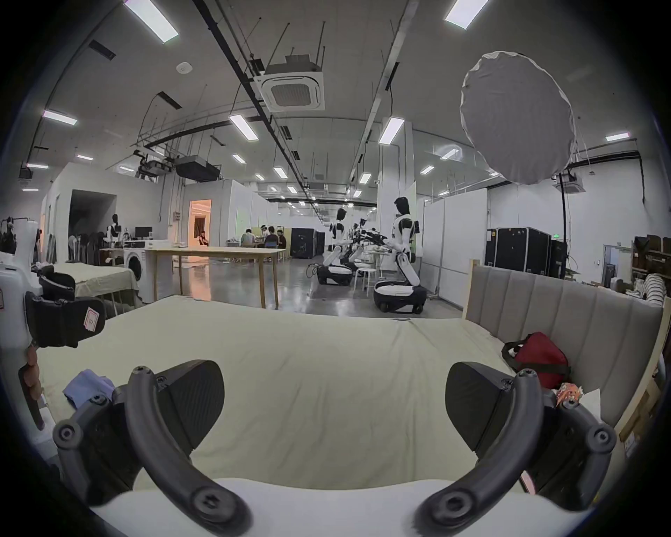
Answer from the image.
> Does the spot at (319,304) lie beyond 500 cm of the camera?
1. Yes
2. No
2
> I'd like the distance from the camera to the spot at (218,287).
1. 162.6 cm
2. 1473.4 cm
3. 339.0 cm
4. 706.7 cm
3
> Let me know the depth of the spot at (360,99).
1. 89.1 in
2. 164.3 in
2
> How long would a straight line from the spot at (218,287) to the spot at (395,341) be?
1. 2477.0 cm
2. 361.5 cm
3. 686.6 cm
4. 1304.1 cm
2
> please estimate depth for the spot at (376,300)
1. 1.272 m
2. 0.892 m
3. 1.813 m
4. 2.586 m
4
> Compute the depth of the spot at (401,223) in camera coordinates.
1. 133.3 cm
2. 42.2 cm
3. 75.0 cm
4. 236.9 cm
4
